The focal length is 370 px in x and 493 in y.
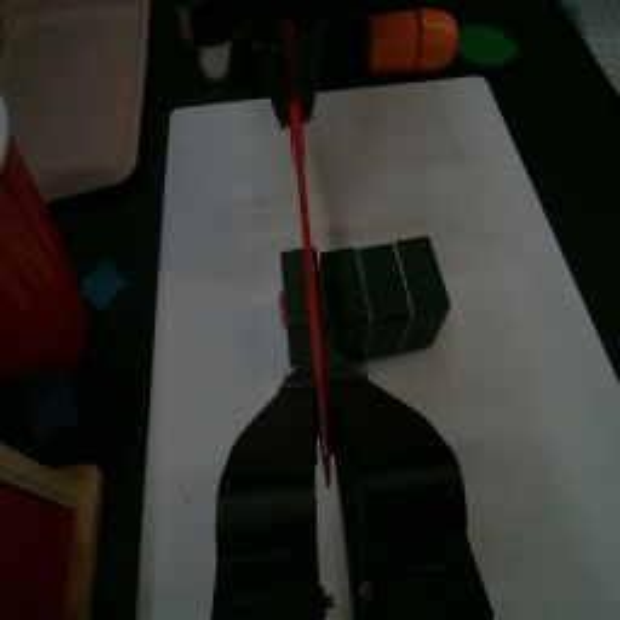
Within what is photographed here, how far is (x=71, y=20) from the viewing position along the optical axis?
0.39 m

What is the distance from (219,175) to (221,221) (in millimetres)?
34

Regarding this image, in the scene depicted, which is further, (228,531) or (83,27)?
(83,27)

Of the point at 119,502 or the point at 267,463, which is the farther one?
the point at 119,502

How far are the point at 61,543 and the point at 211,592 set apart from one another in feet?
0.25

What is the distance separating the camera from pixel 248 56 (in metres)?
0.34

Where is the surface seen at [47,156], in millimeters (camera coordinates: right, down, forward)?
(-221, -101, 310)

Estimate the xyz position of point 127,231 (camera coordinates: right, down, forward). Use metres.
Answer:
(-0.134, -0.047, 0.271)

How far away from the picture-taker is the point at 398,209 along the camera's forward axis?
0.900 feet

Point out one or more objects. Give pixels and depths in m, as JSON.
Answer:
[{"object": "orange toy", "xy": [417, 35], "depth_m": 0.324}]

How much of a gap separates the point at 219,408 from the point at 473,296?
172 millimetres

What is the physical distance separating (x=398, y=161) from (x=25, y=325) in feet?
0.85

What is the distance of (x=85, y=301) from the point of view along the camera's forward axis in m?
0.25

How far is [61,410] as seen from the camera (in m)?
0.22

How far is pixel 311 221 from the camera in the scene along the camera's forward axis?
27.1 cm

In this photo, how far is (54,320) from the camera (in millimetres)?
212

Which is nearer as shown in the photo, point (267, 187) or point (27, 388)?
point (27, 388)

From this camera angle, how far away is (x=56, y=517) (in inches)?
7.16
